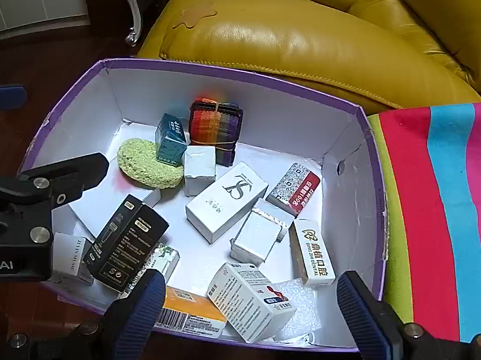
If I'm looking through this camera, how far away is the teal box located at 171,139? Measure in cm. Around 26.4 cm.
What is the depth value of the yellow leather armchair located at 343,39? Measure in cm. Roughly 25.8 cm.
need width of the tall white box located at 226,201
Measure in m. That'd be about 0.045 m.
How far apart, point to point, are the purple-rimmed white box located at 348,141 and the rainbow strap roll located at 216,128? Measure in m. Close to 0.139 m.
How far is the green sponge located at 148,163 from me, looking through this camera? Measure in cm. I'd estimate 26.8 cm.
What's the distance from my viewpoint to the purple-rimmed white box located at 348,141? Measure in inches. It's about 10.9 in away.
